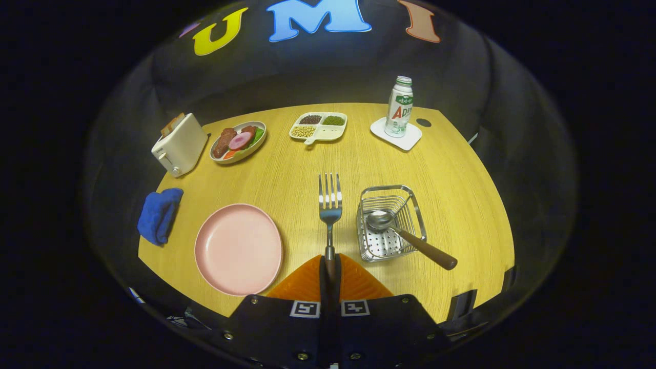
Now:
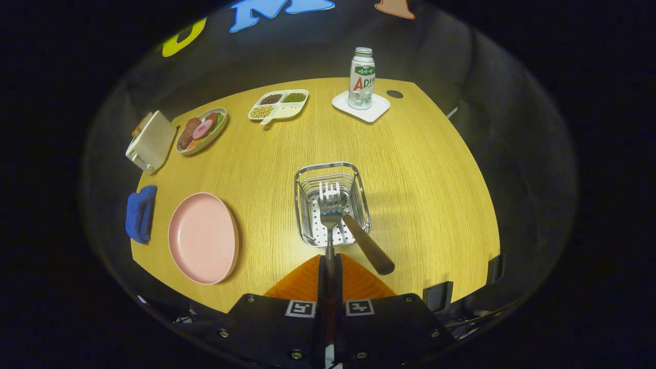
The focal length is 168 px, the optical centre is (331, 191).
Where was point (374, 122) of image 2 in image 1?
[410, 150]
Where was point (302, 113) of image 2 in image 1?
[343, 137]
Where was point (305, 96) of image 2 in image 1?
[344, 120]
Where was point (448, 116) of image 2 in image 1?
[469, 142]
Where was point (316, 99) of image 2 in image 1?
[355, 124]
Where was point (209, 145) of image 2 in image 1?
[248, 158]
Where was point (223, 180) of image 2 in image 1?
[265, 194]
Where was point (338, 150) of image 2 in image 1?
[380, 175]
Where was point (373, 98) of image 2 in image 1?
[407, 126]
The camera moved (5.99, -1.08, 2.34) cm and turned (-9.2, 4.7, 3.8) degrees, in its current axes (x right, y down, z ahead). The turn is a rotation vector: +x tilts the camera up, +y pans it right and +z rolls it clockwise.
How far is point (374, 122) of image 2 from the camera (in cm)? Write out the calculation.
In image 1: (410, 150)
Lens distortion: too large to triangulate
Depth ~ 36.7 cm
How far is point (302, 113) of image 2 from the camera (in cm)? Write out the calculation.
In image 1: (343, 137)
Lens distortion: too large to triangulate
Depth ~ 39.6 cm
